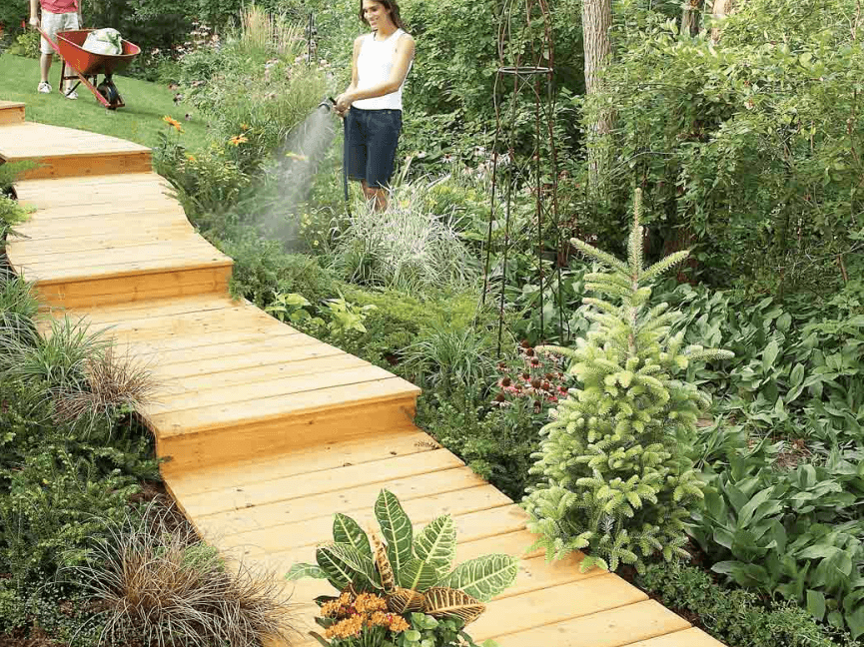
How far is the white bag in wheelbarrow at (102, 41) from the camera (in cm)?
897.7
